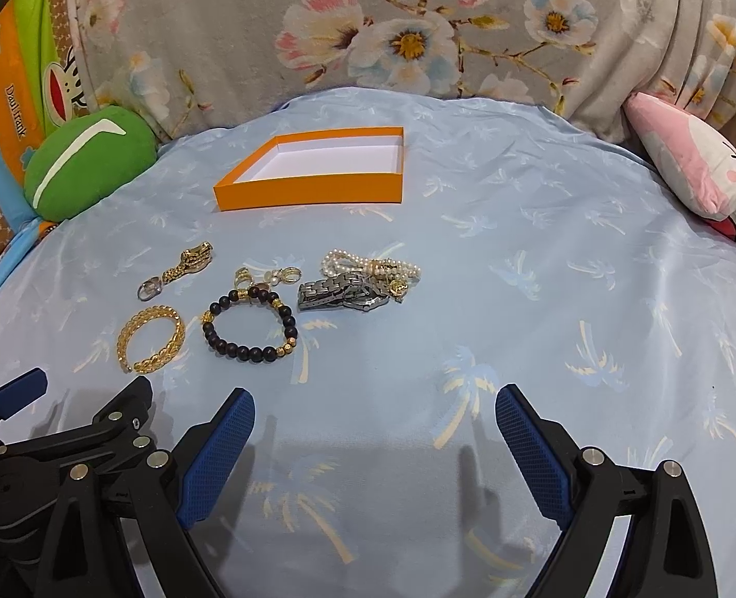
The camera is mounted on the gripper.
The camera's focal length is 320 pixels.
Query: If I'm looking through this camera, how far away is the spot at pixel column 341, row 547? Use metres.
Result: Roughly 0.100 metres from the viewpoint.
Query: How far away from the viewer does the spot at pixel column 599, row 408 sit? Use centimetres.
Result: 13.3 centimetres or so.
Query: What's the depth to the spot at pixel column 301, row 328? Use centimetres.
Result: Looks like 19.2 centimetres.
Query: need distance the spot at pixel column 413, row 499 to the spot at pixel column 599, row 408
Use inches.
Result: Straight line: 4.4 inches.
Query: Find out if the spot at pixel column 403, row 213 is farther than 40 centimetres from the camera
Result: nope
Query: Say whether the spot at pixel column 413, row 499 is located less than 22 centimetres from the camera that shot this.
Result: yep
